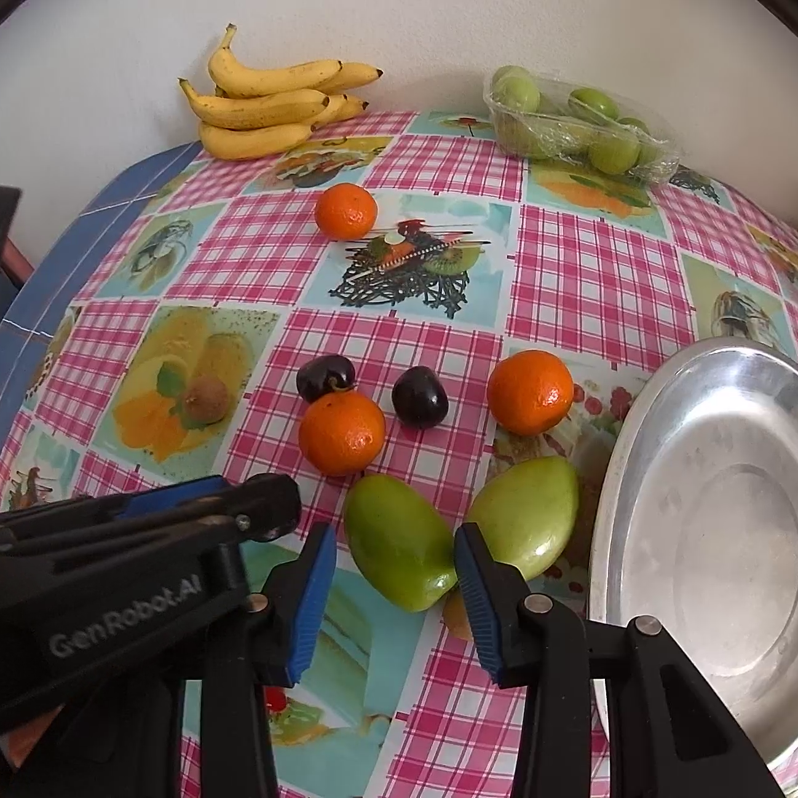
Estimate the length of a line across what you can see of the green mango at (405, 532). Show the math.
True size ≈ 3.5 cm
Endpoints: (361, 572), (433, 508)
Size in pixels = √((433 − 361)² + (572 − 508)²) = 96 px
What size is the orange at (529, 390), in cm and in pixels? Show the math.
True size ≈ 3.3 cm
Endpoints: (512, 355), (548, 428)
Size in pixels = √((548 − 512)² + (428 − 355)²) = 81 px
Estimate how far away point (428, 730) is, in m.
0.121
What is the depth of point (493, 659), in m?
0.066
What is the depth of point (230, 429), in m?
0.188
